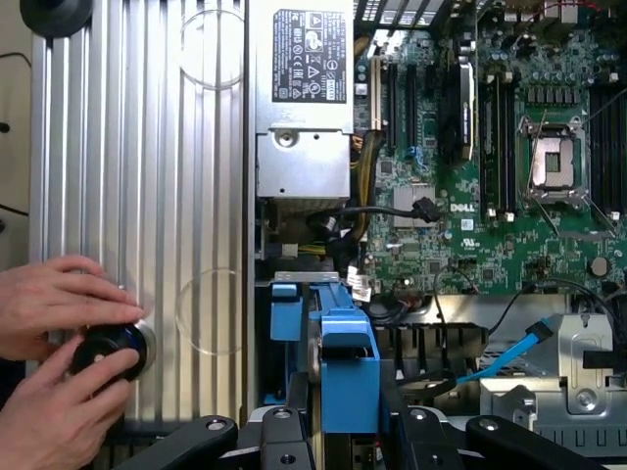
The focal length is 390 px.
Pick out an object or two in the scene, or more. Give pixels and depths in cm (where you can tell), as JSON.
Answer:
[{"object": "small black knob", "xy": [109, 350], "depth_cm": 36.7}, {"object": "ribbed metal plate", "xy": [175, 196], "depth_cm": 42.9}, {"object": "grey power box", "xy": [299, 98], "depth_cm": 26.0}, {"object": "light blue cable", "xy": [505, 358]}]

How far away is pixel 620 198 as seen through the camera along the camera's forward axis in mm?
417

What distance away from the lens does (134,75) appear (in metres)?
0.43

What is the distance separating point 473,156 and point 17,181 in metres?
1.43

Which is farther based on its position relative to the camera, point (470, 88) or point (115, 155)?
point (115, 155)

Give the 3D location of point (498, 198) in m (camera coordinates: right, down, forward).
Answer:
(0.190, -0.042, 0.393)

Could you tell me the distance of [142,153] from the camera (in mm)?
428

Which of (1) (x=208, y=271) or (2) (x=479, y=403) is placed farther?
(1) (x=208, y=271)

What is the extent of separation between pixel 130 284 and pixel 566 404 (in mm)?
442

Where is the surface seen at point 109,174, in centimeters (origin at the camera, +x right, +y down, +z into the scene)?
(-22.6, -7.2, 42.6)

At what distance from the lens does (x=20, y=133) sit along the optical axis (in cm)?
126.9

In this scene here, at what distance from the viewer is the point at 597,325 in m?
0.34

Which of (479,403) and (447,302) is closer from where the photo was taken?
(479,403)

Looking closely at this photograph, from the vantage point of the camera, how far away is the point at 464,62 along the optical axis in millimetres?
352

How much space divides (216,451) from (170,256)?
36.3 cm

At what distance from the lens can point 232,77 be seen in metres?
0.43

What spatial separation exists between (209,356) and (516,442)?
1.253 feet

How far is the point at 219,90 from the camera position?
43.3cm
